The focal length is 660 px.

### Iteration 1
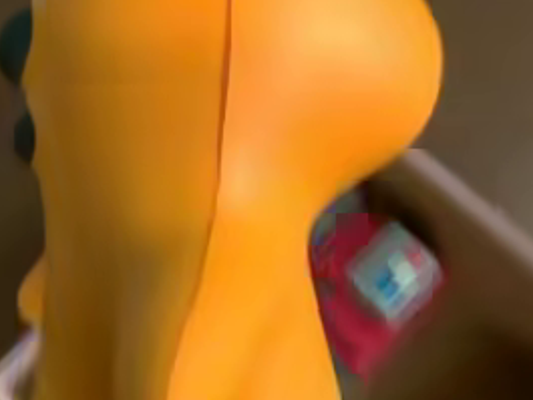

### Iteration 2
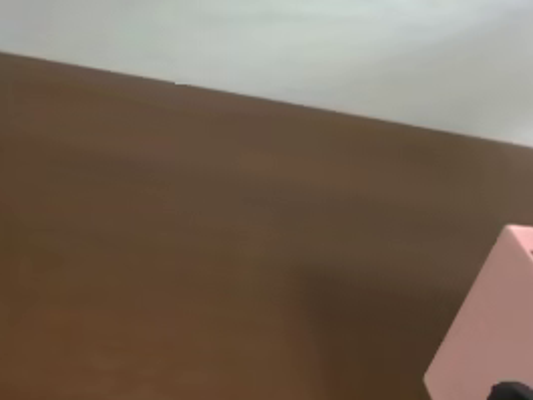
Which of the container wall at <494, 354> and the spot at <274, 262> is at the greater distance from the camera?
the spot at <274, 262>

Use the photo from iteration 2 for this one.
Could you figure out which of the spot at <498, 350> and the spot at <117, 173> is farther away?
the spot at <117, 173>

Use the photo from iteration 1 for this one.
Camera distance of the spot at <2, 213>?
36.0 cm

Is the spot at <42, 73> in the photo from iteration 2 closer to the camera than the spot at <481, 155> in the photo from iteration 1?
no

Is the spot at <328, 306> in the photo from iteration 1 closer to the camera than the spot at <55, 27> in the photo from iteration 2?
yes

